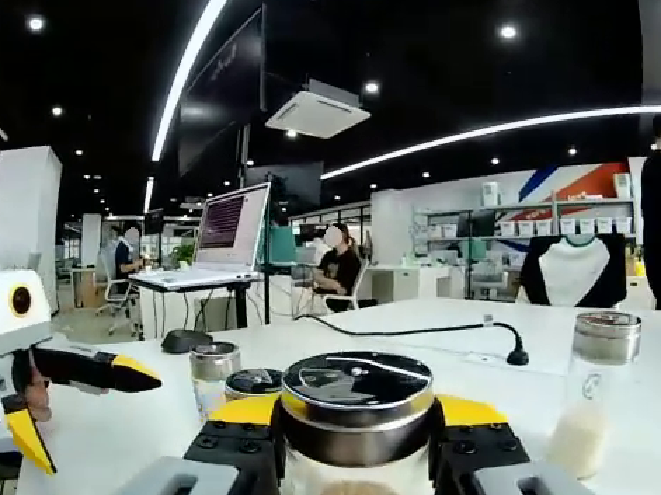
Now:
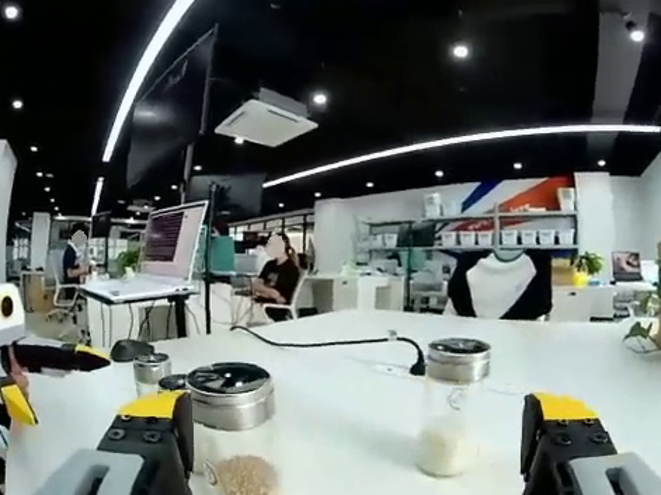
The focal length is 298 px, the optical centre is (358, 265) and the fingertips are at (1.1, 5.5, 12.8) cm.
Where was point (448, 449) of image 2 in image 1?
[591, 444]
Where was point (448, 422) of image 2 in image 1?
[589, 413]
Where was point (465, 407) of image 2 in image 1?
[602, 395]
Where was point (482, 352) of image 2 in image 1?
[634, 324]
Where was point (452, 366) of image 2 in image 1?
[606, 340]
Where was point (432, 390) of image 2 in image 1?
[576, 372]
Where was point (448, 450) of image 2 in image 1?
[591, 446]
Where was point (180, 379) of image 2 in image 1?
[257, 377]
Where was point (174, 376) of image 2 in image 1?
[248, 373]
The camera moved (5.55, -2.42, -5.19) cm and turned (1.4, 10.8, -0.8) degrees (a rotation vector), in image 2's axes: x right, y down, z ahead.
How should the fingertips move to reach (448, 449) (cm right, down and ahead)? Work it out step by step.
Match in image 1: (591, 444)
Lens distortion: too large to triangulate
Estimated depth ≈ 20.4 cm
Right of the camera ≈ 7.5 cm
Down from the camera ≈ 15.3 cm
Offset = (right, down, depth) − fingertips = (7.5, 15.3, 20.4) − (1.1, 5.5, 12.8) = (6.4, 9.8, 7.6) cm
Would closing now pinch that exact spot? no
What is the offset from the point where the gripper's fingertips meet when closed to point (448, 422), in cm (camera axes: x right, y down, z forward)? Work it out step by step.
Match in image 1: (589, 413)
Lens distortion: too large to triangulate
Estimated depth ≈ 20.6 cm
Right of the camera ≈ 7.2 cm
Down from the camera ≈ 12.6 cm
Offset = (right, down, depth) − fingertips = (7.2, 12.6, 20.6) − (1.1, 5.5, 12.8) = (6.1, 7.1, 7.8) cm
Would closing now pinch that exact spot? no
